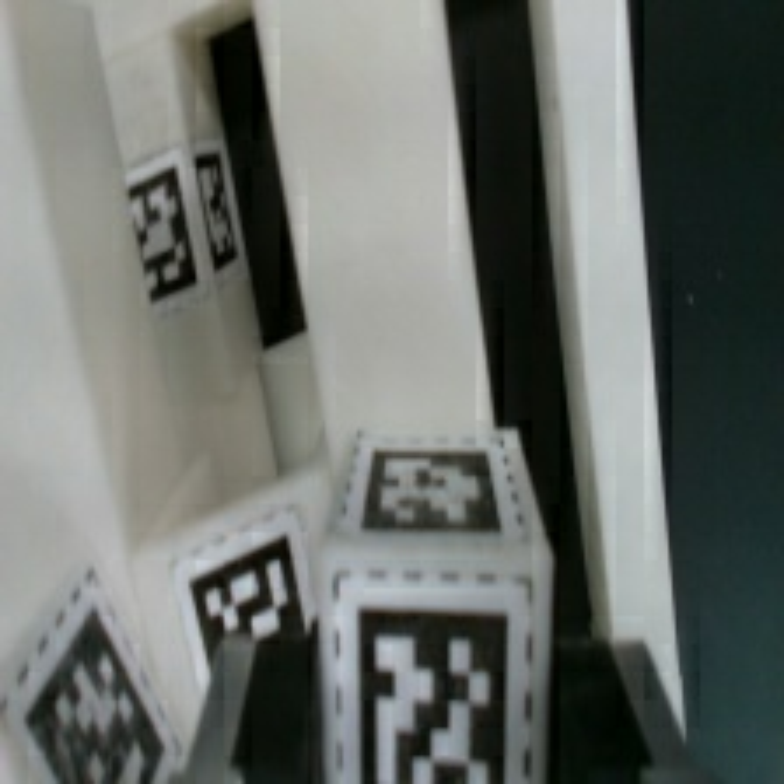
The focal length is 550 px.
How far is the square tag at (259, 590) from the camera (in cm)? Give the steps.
Real size ≈ 2.6 cm
Edge pixels: (184, 621), (307, 571)
Size in the image = √((307 − 184)² + (621 − 571)²) = 133 px
Depth = focal length × real size / size in the image = 550 × 2.6 / 133 = 10.8 cm
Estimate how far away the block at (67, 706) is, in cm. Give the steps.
Real size ≈ 2.6 cm
Edge pixels: (14, 734), (142, 668)
Size in the image = √((142 − 14)² + (734 − 668)²) = 144 px
Depth = focal length × real size / size in the image = 550 × 2.6 / 144 = 9.9 cm
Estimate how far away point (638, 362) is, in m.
0.175
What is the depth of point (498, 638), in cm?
6.9
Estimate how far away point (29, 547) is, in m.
0.109
